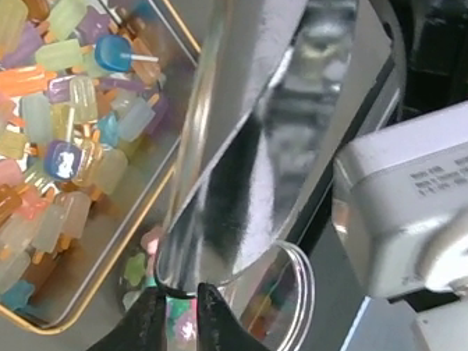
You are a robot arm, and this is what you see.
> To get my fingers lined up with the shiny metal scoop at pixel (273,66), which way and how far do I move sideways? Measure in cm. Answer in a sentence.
To be in line with the shiny metal scoop at pixel (273,66), the fingertips should slide 2.1 centimeters to the right.
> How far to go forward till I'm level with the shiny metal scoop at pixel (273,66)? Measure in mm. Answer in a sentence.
Measured along the approach axis, the fingertips are short of the shiny metal scoop at pixel (273,66) by 28 millimeters.
